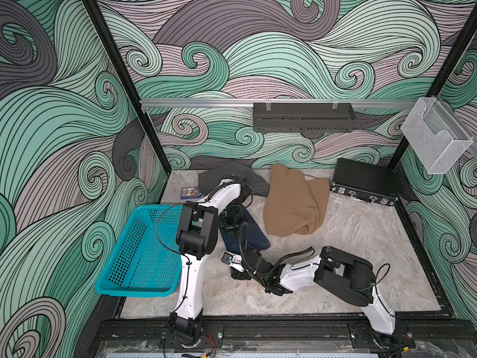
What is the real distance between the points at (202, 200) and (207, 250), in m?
0.14
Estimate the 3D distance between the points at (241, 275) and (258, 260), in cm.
15.8
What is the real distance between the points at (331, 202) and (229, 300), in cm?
61.9
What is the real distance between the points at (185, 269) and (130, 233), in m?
0.44
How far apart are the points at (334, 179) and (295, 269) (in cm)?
60.6
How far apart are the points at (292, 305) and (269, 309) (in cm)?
8.1
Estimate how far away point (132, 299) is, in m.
0.83
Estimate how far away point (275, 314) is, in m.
0.81
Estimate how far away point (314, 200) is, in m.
1.08
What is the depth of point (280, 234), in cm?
98.8
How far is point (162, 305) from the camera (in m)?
0.81
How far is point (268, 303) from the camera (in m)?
0.82
